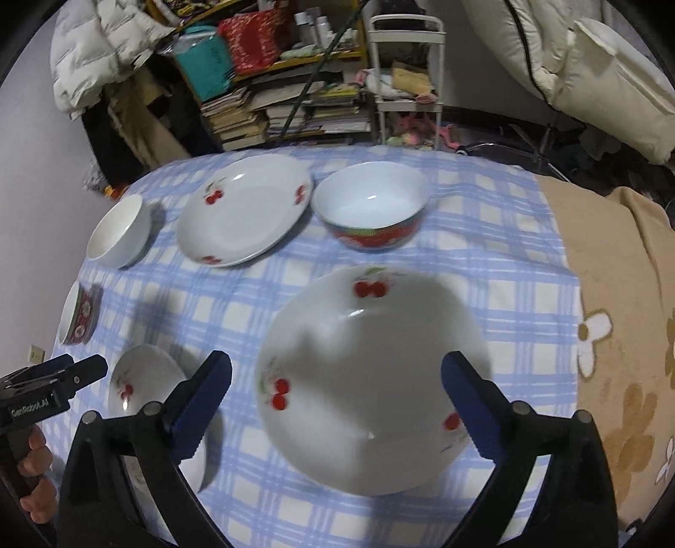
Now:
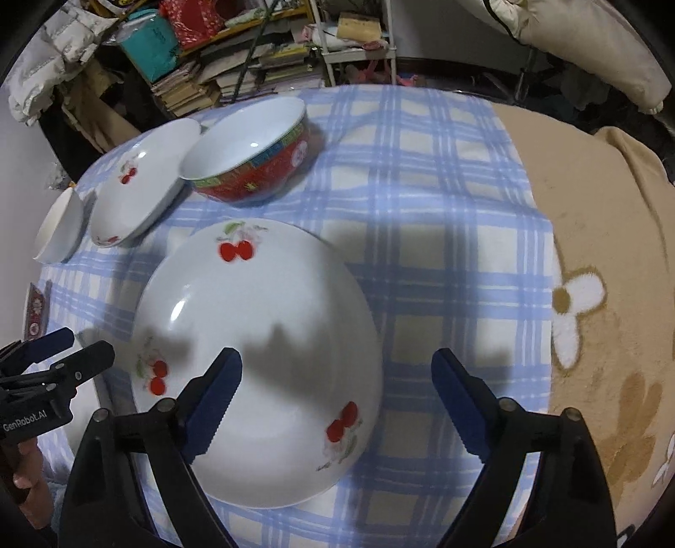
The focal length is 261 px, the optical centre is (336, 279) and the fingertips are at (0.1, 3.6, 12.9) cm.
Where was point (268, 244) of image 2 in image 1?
[402, 287]
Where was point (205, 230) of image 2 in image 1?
[343, 269]
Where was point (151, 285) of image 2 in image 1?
[281, 312]
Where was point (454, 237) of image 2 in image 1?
[521, 290]
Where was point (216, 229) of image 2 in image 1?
[357, 270]
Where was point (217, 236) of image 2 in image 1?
[356, 276]
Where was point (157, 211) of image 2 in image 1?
[277, 242]
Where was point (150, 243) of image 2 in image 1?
[261, 270]
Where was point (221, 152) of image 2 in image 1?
[342, 198]
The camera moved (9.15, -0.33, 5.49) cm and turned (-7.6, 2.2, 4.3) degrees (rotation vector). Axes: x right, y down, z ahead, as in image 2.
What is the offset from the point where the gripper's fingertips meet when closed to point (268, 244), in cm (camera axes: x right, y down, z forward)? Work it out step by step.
In image 1: (402, 287)
Lens distortion: small
Corrected for the turn = (402, 287) rotated by (7.6, -2.2, -4.3) degrees = (391, 248)
Disparity in x = 391 - 268 = 123 px
Pixels from centre = 391 - 336 = 55 px
Depth = (focal length · move right - pixels from centre · move ahead) / disparity = (261 · 9.15 - 55 · 5.49) / 123 = (2388.15 - 301.95) / 123 = 2086.2 / 123 = 17.0 cm
Right of the camera ≈ -4.6 cm
Down from the camera ≈ -2.4 cm
Offset = (right, down, depth) - fingertips = (-4.6, -2.4, 17.0) - (0.1, 3.6, 12.9) = (-4.7, -6.0, 4.1) cm
Between the fingers? no
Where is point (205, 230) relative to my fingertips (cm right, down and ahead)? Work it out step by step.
In image 1: (343, 269)
Lens distortion: too large to triangulate
Estimated depth ≈ 16.8 cm
Right of the camera ≈ -9.4 cm
Down from the camera ≈ -3.5 cm
Offset = (right, down, depth) - fingertips = (-9.4, -3.5, 16.8) - (0.1, 3.6, 12.9) = (-9.5, -7.1, 3.9) cm
Between the fingers? no
